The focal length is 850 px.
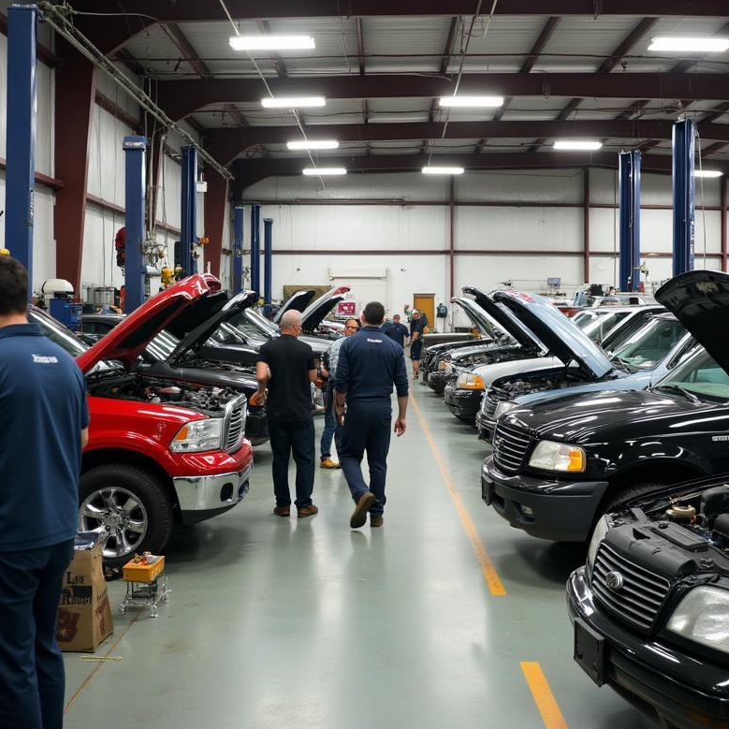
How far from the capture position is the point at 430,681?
3.95 metres

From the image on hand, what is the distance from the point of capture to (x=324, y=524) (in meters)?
7.05

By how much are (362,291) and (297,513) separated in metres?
24.4

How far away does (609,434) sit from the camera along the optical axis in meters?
4.99

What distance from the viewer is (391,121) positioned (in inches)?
998

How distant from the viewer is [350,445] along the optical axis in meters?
6.74

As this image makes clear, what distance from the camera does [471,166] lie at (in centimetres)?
2973

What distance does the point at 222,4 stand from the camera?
1453 cm

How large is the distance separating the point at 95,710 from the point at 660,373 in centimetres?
483

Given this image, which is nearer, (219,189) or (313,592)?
(313,592)

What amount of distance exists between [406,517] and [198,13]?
11.2 meters

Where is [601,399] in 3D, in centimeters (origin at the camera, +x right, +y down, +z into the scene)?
(161, 23, 569)

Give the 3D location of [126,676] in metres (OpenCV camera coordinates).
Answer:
(-1.12, 1.47, 4.07)

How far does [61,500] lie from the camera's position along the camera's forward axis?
285cm

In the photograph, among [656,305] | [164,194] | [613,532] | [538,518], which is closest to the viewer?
[613,532]

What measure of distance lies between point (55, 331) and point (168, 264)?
1947 cm

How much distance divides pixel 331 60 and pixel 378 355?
14.3 m

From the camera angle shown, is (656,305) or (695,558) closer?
(695,558)

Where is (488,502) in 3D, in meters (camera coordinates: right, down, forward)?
(0.84, 0.93, 5.71)

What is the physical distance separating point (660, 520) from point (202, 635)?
2.50 metres

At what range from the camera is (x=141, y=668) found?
416 cm

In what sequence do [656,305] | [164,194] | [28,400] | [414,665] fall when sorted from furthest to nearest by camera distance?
[164,194] → [656,305] → [414,665] → [28,400]

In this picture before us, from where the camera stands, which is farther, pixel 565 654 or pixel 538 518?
pixel 538 518
